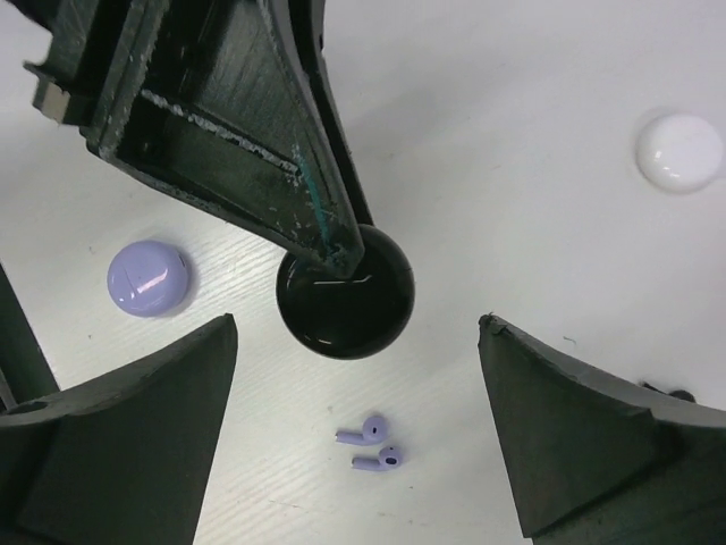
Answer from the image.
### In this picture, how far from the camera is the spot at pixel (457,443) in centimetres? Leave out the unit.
27.6

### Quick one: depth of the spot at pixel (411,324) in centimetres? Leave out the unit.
28.5

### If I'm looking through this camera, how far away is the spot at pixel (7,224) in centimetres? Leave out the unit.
30.1

